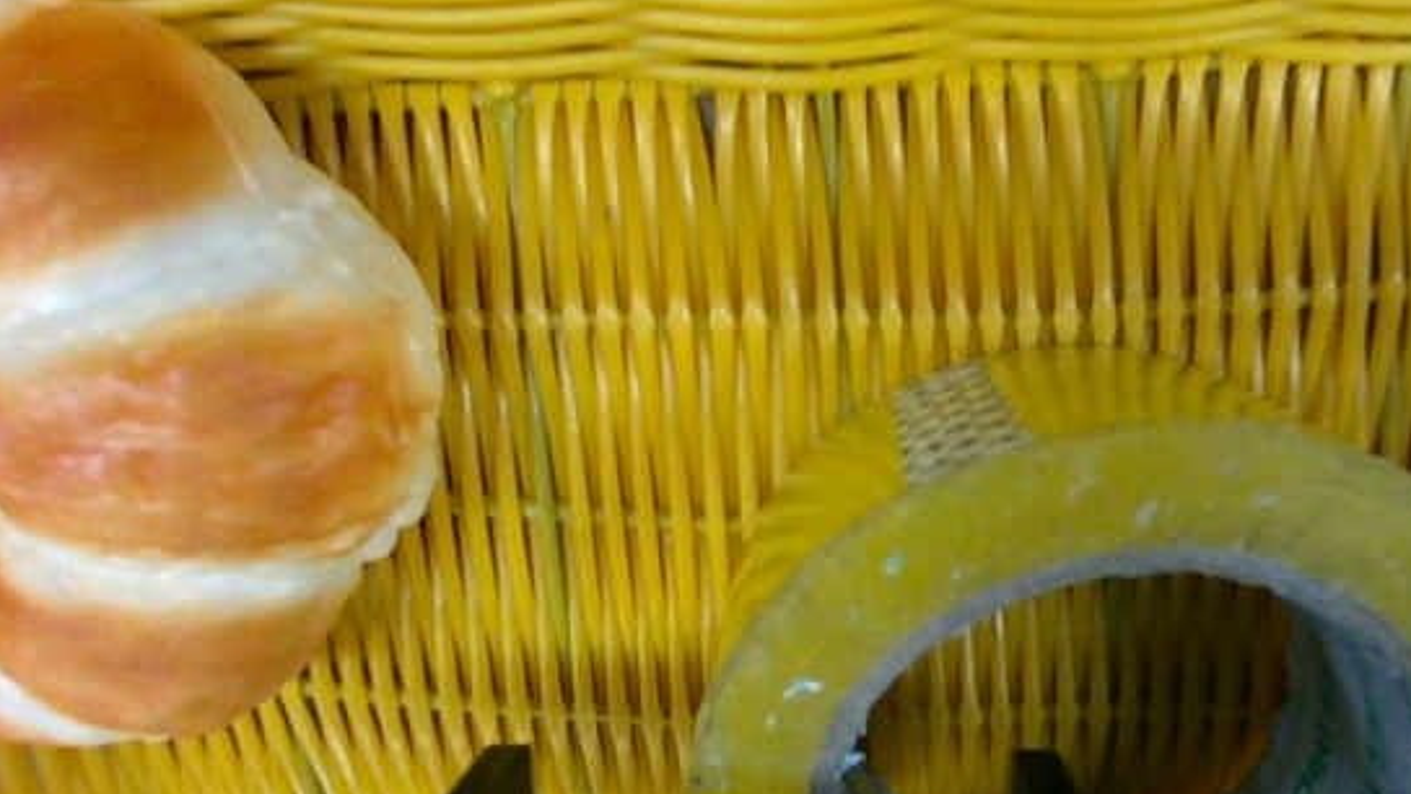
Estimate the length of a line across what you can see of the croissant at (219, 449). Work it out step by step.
Real size ~ 8.5 cm
Opposite edges: (219, 63), (219, 725)
Apparent size = 725 - 63 = 662 px
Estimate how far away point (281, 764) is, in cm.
17.5
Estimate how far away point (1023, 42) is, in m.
0.14
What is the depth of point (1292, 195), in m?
0.15
